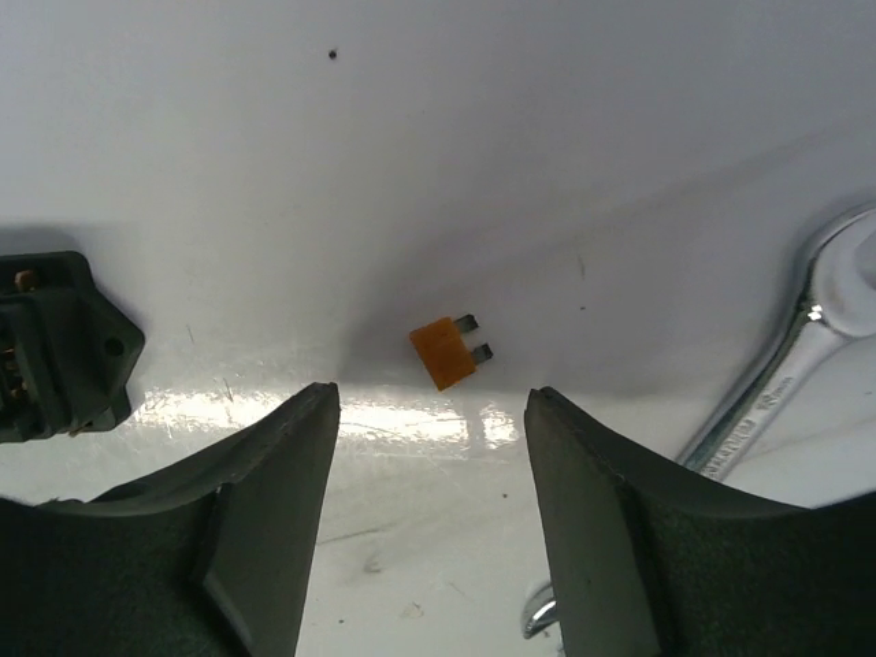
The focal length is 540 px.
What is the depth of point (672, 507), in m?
0.07
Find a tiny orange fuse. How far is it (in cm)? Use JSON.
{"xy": [448, 362], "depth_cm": 15.4}
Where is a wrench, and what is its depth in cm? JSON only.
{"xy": [835, 308], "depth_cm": 14.4}
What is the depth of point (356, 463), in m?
0.17
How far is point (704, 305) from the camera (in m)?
0.15
